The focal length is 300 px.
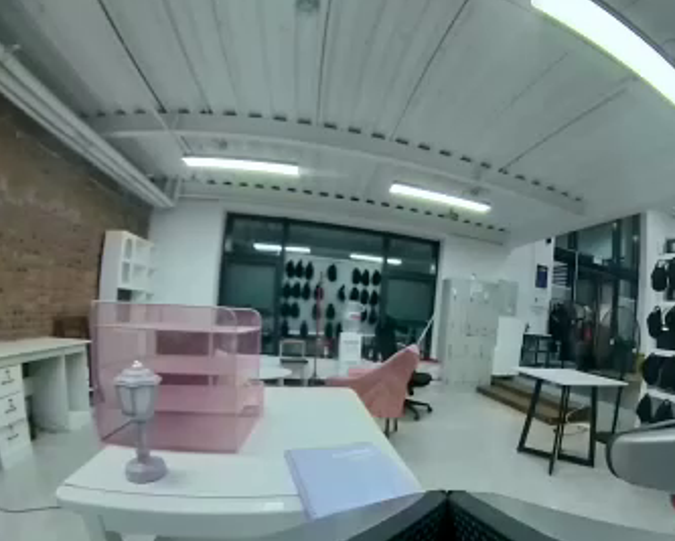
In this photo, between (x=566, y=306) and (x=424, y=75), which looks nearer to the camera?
(x=424, y=75)

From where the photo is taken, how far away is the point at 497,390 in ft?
12.447

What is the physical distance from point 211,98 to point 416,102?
6.051 ft

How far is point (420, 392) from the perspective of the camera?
13.293 ft

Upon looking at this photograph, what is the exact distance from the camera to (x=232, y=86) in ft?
8.807

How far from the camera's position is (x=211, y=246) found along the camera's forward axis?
16.023ft

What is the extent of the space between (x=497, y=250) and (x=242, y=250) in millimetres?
4218

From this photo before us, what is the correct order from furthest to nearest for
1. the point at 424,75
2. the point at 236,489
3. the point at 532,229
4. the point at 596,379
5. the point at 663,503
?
1. the point at 532,229
2. the point at 424,75
3. the point at 596,379
4. the point at 663,503
5. the point at 236,489

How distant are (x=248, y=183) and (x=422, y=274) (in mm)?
3113

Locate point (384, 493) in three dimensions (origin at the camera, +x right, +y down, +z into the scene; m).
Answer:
(0.053, 0.346, 0.400)

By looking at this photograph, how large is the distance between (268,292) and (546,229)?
14.468 ft

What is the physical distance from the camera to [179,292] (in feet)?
15.403

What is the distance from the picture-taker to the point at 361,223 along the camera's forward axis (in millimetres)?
5086

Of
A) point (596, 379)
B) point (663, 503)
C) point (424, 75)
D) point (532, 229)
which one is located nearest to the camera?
point (663, 503)

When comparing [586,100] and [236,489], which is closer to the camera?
[236,489]

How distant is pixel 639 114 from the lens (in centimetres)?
161.2

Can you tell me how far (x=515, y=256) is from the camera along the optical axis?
4.905 m

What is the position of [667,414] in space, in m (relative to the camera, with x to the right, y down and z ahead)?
(2.487, 1.017, 1.272)

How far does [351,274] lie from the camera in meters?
5.078

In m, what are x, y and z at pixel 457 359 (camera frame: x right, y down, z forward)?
(1.791, 1.349, 4.304)

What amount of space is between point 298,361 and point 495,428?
293.9 centimetres

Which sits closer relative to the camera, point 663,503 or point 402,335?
point 663,503

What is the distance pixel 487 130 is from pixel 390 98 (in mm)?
933
